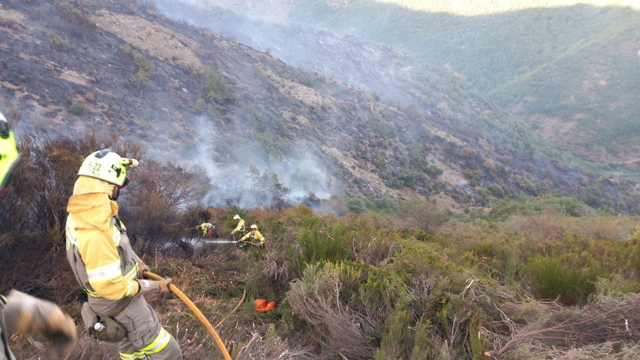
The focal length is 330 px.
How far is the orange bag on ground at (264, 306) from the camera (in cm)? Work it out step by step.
Edges: (254, 304), (276, 304)
Real size ≈ 26.9 cm
Size in the image = 276 - 254 = 22 px
Distance = focal length · real size / size in the image = 330 · 26.9 / 22 = 403.5 cm
